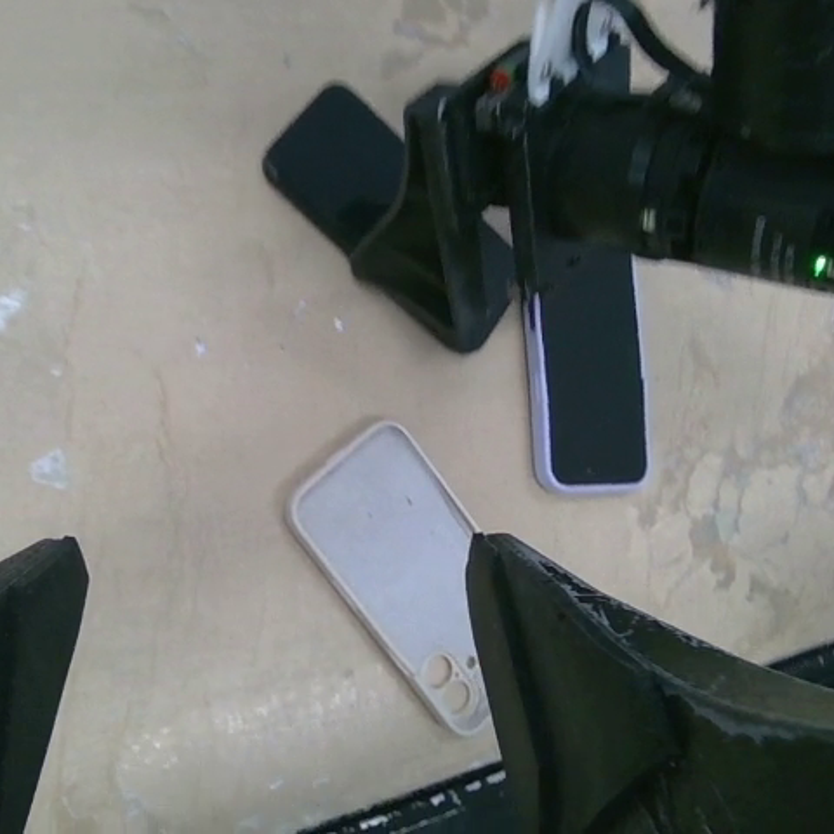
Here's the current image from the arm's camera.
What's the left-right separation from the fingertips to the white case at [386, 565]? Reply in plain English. 42 millimetres right or so.
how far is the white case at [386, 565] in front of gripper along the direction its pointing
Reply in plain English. About 114 millimetres.
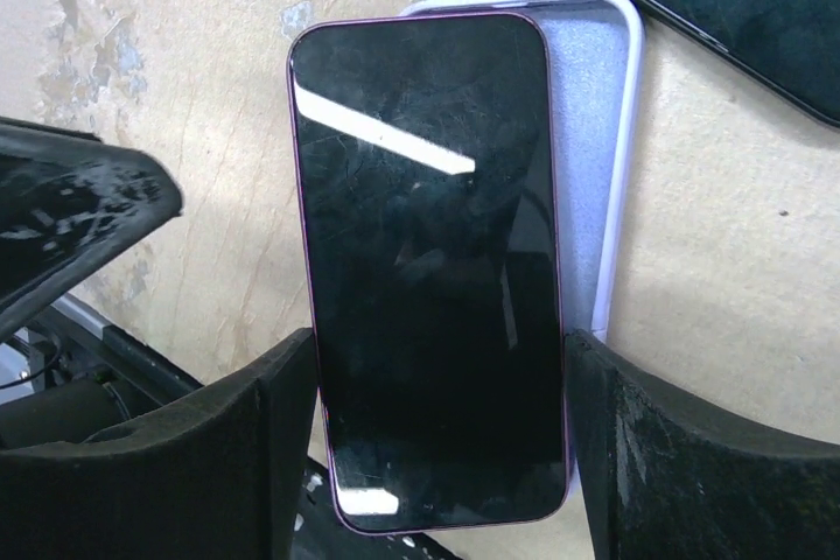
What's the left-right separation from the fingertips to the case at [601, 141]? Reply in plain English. 45 millimetres right or so.
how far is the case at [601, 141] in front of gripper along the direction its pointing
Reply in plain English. About 39 millimetres.
